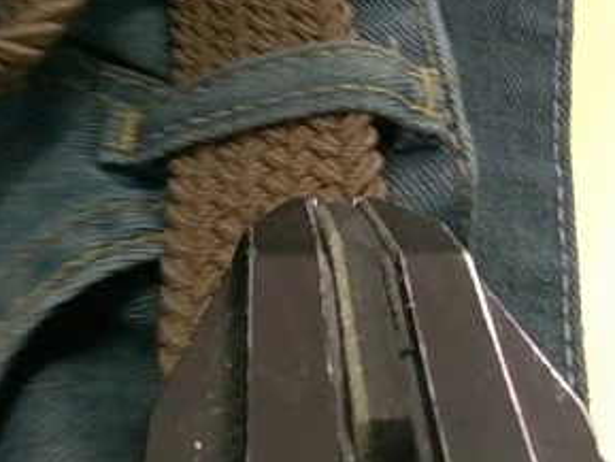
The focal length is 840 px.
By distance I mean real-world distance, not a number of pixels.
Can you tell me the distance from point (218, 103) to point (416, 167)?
30 mm

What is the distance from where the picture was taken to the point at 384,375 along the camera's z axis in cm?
6.4

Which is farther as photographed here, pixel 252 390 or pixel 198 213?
pixel 198 213

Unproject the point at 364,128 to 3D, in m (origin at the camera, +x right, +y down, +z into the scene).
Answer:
(0.007, -0.013, 0.108)

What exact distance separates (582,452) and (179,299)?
50mm

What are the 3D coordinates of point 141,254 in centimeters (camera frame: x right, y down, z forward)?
(-2.1, 0.3, 10.8)

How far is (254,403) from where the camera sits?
2.39 inches

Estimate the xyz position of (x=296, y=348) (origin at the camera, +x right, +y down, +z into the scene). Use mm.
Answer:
(-1, 9, 64)

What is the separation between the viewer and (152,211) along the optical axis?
113mm

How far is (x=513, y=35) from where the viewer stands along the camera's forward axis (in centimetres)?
16.0

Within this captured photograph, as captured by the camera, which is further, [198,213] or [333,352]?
[198,213]

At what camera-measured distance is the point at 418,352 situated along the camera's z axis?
6.5cm

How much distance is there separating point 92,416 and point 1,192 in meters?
0.035

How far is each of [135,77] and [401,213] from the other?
2.37 inches

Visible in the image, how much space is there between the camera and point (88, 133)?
4.80 inches

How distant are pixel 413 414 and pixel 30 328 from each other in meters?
0.059

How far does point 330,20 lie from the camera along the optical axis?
0.115 meters

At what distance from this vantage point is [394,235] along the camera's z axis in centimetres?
7.7

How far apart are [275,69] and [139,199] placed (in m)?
0.026

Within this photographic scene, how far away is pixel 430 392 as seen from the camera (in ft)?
0.203
